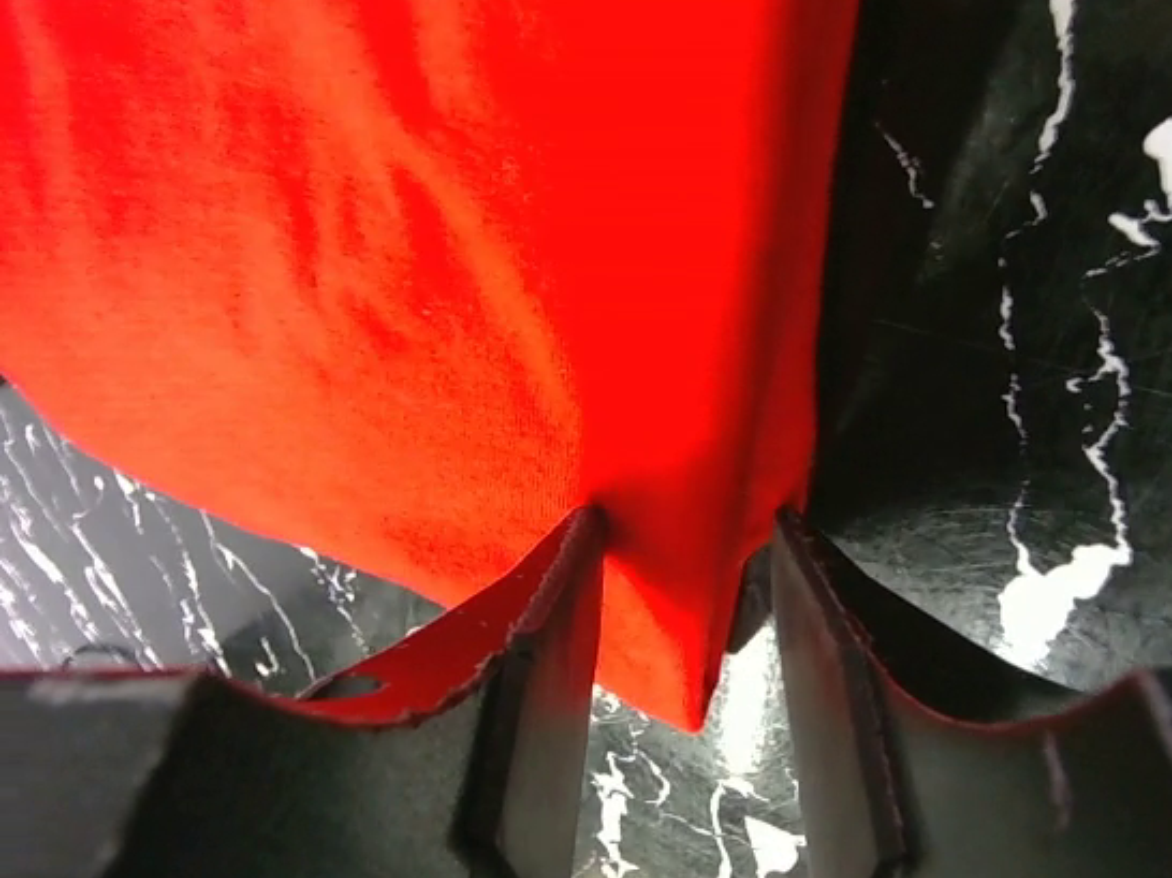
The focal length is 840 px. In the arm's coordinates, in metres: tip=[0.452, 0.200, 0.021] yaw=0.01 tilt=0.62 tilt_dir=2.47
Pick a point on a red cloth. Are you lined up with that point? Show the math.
Red cloth: pixel (413, 200)
Spot straight below the gripper: (685, 524)
Offset right in the image ~ -0.052 m
Offset up in the image ~ 0.052 m
Image right, in the arm's axes = (cos(yaw), sin(yaw)) = (cos(0.01), sin(0.01)) = (1.000, 0.010)
Image up, in the arm's axes = (-sin(yaw), cos(yaw)) = (-0.010, 1.000)
Move = offset right * image right + offset up * image up = -0.052 * (1.000, 0.010) + 0.052 * (-0.010, 1.000) = (-0.053, 0.051) m
Target = tip + move = (0.452, 0.200) + (-0.053, 0.051) = (0.399, 0.251) m
Length of the move = sqrt((-0.053)**2 + 0.051**2) = 0.074 m
Lined up (within 0.02 m)? 0.074 >= 0.02, so no
